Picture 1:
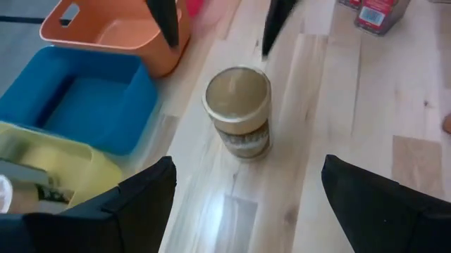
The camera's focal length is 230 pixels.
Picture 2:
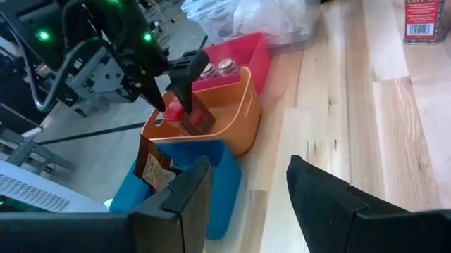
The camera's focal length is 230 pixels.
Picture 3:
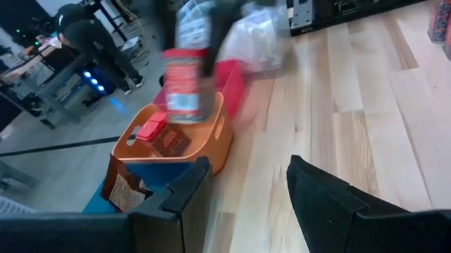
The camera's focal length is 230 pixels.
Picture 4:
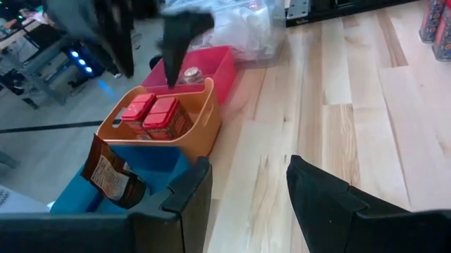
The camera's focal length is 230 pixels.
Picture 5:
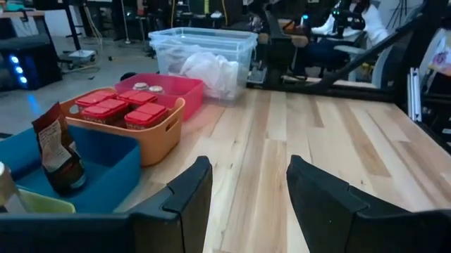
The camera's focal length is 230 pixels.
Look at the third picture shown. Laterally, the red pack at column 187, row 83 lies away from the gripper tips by 2.1 inches to the left.
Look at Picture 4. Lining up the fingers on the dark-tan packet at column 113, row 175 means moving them 6.7 inches to the left and 4.5 inches down.
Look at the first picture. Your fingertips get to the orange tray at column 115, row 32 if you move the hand 8.7 inches to the left, 3.2 inches up and 14.3 inches forward.
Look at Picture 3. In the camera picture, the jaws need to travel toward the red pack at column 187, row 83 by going up.
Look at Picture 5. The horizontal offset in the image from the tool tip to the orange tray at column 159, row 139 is 4.9 inches to the left.
